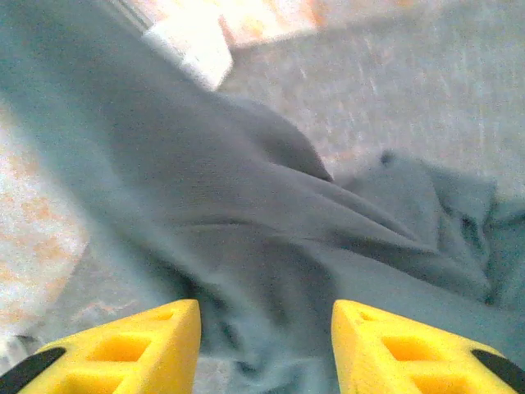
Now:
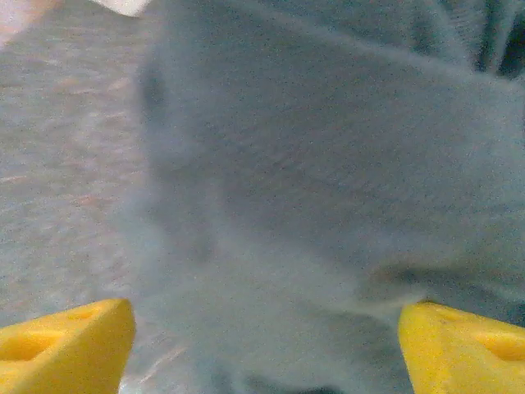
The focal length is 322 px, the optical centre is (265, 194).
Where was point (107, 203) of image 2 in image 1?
hidden
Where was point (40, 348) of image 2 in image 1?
on the gripper
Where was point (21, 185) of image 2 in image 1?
[136, 307]
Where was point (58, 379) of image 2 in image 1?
on the gripper
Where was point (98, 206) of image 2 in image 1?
hidden
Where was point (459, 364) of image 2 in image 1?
on the gripper
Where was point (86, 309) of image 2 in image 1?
on the gripper
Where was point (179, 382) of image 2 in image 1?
out of view
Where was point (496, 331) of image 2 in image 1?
on the gripper
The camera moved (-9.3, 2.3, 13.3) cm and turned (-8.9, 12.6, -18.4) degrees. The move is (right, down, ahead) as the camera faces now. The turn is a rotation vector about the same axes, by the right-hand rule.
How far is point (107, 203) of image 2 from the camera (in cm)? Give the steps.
Match in image 1: hidden, so can't triangulate
Depth ≈ 28.5 cm
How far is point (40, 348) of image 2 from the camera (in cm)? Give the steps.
Match in image 1: it moves with the camera, so can't triangulate
Depth ≈ 7.2 cm
